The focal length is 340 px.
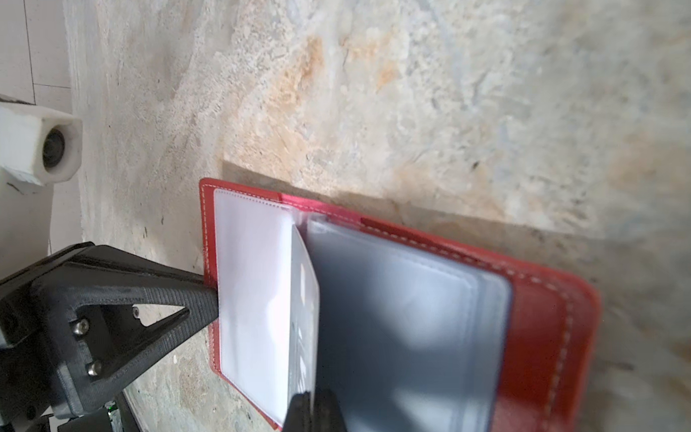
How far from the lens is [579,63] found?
0.071 meters

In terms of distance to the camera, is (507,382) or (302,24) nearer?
(507,382)

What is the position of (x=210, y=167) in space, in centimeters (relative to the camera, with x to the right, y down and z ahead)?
(-7.6, -2.5, 18.4)

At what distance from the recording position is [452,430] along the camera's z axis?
92 millimetres

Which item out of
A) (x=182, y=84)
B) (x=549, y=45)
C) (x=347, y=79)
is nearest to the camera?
(x=549, y=45)

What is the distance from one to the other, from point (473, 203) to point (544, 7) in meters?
0.040

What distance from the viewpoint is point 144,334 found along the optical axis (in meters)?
0.179

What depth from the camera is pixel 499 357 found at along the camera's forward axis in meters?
0.084

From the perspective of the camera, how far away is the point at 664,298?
0.066 metres

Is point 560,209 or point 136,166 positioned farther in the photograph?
point 136,166

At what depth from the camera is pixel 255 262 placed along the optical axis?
15.3 centimetres

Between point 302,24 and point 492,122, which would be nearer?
point 492,122

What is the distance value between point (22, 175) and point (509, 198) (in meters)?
0.195

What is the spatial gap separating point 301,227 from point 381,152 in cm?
4.0

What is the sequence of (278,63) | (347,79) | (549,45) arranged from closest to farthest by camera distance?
(549,45), (347,79), (278,63)

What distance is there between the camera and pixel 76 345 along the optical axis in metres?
0.156

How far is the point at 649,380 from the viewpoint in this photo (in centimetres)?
6.8

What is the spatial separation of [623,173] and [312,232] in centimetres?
8.3

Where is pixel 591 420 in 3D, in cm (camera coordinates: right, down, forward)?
(5.0, 3.9, 7.5)

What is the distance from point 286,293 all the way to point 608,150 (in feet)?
0.361

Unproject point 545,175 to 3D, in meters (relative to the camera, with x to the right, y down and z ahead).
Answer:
(0.042, -0.008, 0.076)

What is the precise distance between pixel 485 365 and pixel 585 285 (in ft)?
0.092

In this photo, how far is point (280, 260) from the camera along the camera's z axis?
14.0cm
